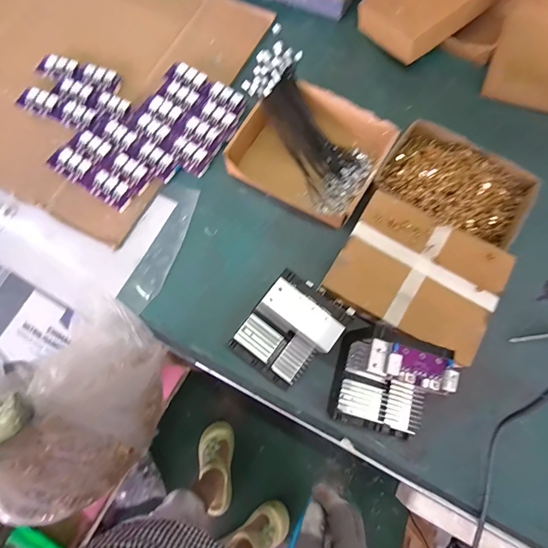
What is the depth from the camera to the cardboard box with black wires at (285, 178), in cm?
57.2
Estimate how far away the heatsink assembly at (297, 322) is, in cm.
46.6
